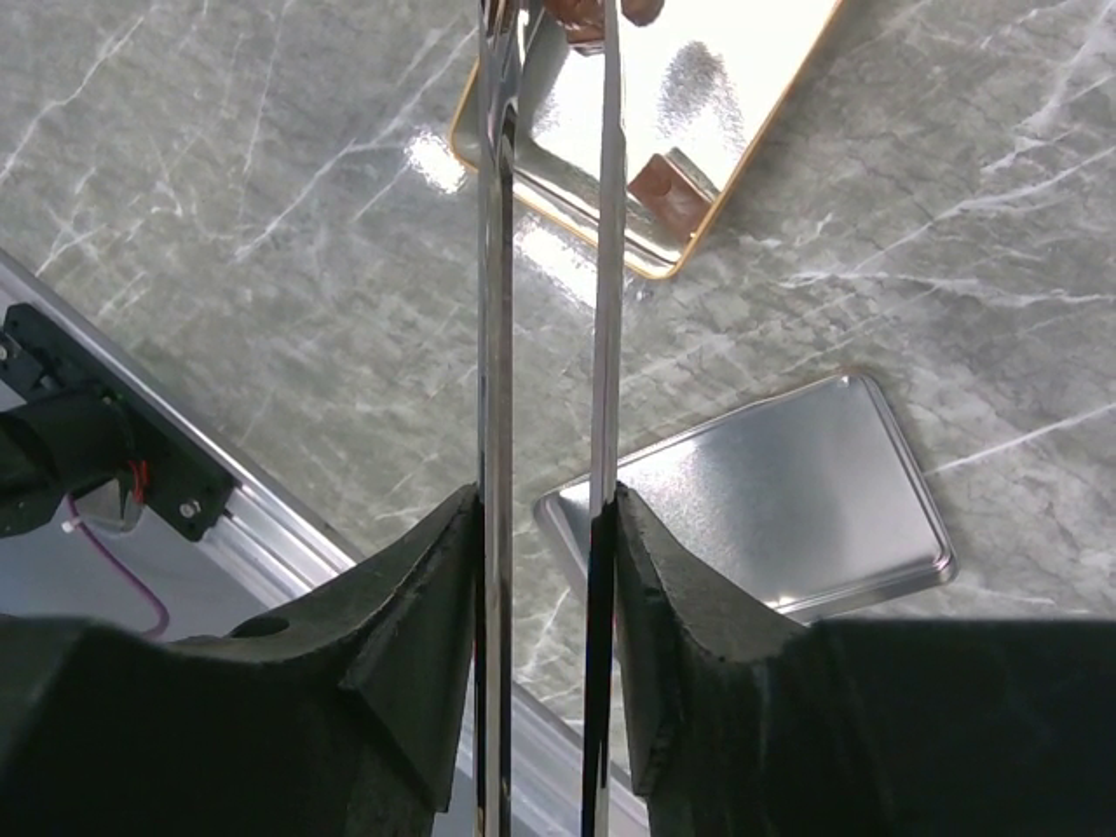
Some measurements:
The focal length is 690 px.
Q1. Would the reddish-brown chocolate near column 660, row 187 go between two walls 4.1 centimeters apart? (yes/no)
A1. Yes.

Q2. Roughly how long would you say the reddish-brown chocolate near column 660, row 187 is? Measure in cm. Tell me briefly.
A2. Around 3.7 centimeters, longest side.

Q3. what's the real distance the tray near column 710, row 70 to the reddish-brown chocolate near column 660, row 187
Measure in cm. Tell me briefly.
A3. About 5.2 centimeters, straight-line.

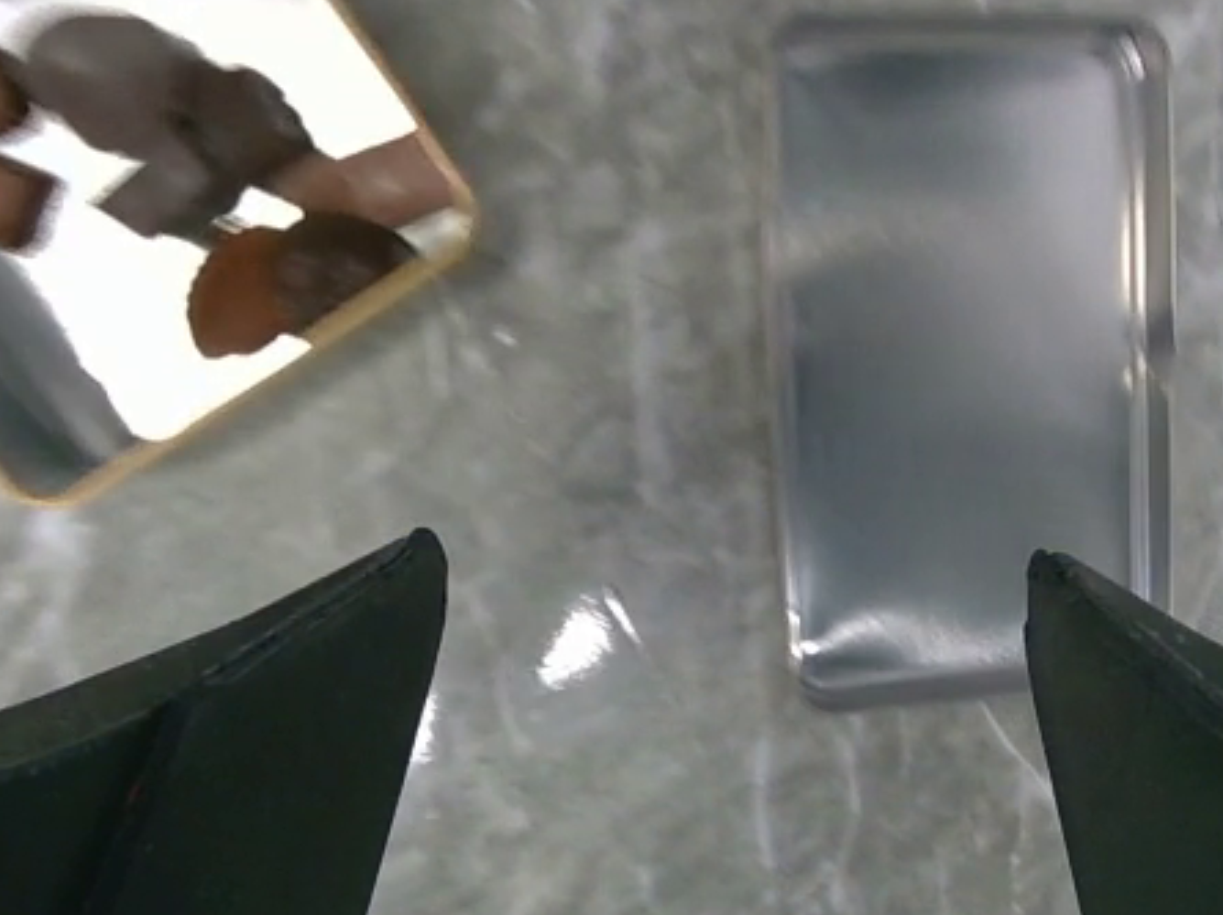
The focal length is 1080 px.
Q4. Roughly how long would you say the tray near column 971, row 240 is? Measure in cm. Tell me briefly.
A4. Around 19.8 centimeters, longest side.

